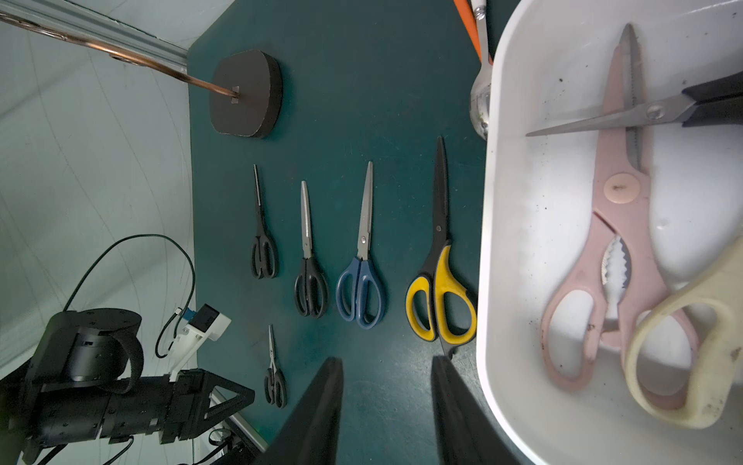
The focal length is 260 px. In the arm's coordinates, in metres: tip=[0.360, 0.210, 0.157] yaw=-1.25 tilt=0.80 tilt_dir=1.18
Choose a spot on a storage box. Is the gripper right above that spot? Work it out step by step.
Storage box: pixel (518, 281)
Going straight down, the gripper lands at: (495, 300)
Offset right in the picture ≈ 0.020 m
Offset up in the picture ≈ 0.019 m
Picture right, in the arm's axes = (cos(yaw), sin(yaw)) = (cos(-1.25), sin(-1.25)) = (0.315, -0.949)
Picture up, in the arm's axes = (-sin(yaw), cos(yaw)) = (0.949, 0.315)
Move = offset right × picture right + offset up × picture up = 0.020 × (0.315, -0.949) + 0.019 × (0.949, 0.315) = (0.024, -0.013) m
Goal = tip + move = (0.360, 0.210) + (0.024, -0.013) = (0.384, 0.197) m
Length of the move = √(0.024² + (-0.013)²) = 0.027 m
Lined up (within 0.02 m)? 0.027 ≥ 0.02, so no
